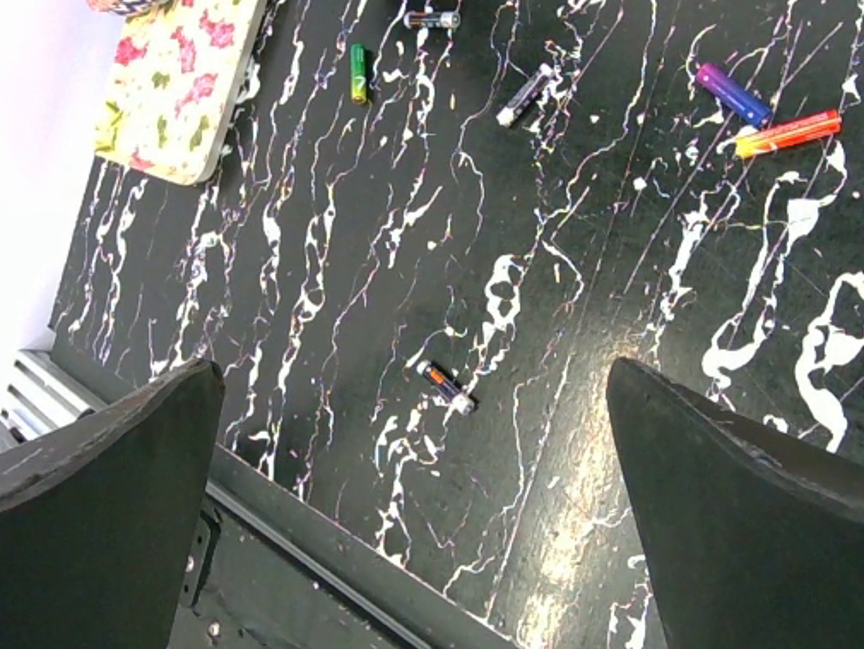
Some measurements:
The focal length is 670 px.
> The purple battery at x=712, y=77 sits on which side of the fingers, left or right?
right
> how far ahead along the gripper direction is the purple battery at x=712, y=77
0.212 m
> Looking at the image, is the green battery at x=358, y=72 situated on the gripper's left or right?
left
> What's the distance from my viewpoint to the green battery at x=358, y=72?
0.483 m
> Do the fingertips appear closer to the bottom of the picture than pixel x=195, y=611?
no
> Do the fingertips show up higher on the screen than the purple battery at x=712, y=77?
no
